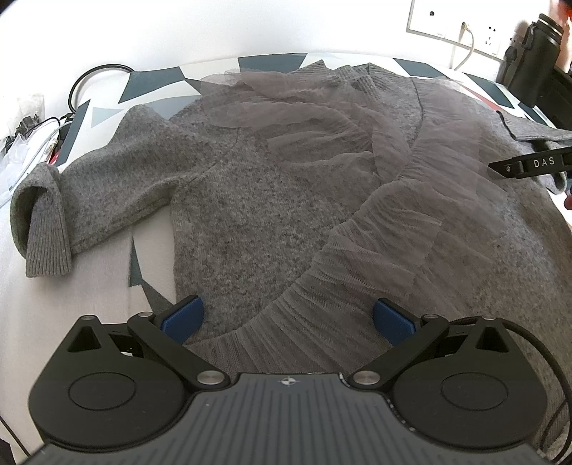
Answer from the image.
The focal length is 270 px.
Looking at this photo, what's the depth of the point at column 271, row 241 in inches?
6.8 inches.
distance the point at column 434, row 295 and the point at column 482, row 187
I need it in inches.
5.0 inches.
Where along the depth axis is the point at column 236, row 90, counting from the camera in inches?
10.1 inches.
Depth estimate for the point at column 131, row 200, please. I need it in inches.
7.0 inches.
